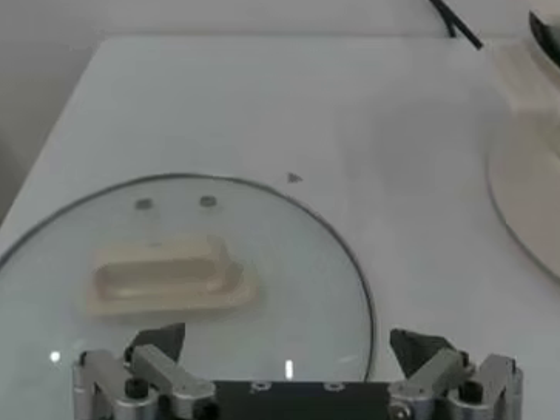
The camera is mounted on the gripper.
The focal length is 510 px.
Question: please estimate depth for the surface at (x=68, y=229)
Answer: 40.5 centimeters

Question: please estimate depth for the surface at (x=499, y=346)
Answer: 34.8 centimeters

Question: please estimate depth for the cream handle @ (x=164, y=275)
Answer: 32.6 centimeters

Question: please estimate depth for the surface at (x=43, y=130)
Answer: 73.0 centimeters

